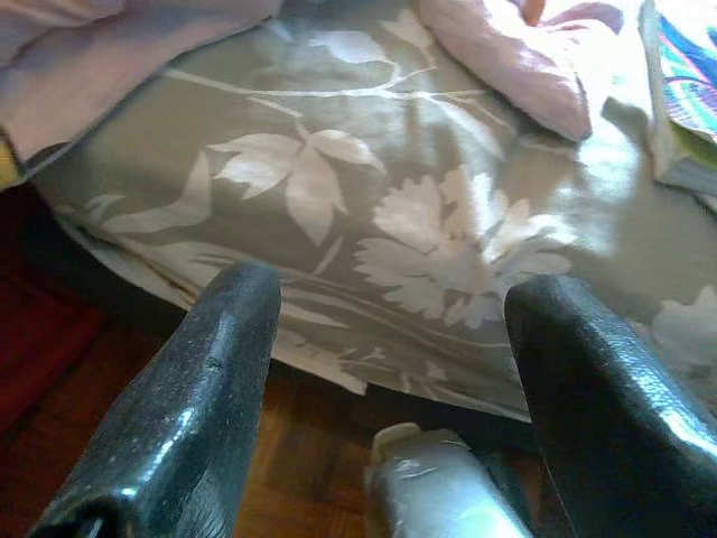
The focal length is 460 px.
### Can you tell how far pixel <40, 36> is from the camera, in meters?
Looks like 0.199 meters.

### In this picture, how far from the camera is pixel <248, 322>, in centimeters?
Maybe 7.5 centimeters.

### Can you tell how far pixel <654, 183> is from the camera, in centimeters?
21.1 centimeters from the camera.

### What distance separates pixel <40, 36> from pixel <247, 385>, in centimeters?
About 21.5 centimeters.

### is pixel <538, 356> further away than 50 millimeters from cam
yes

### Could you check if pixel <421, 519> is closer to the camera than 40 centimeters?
yes

